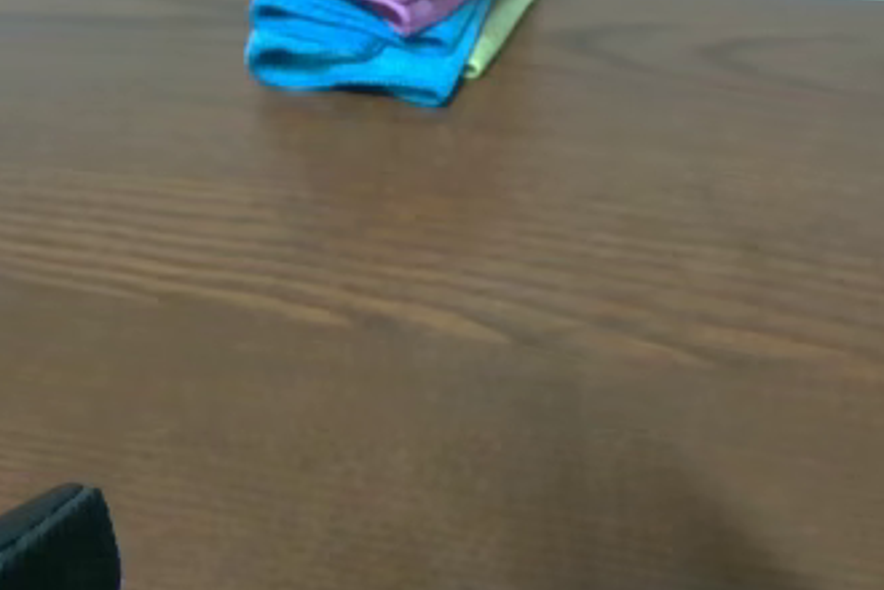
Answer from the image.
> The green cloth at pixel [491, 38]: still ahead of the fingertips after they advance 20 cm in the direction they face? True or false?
true
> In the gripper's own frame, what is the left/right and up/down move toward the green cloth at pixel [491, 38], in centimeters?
You'd move 1.0 cm left and 5.2 cm down.
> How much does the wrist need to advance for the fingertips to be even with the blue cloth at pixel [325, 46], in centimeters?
That'd be 37.6 cm.
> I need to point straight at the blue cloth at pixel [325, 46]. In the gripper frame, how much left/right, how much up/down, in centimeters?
You'd move 9.5 cm left and 4.3 cm down.
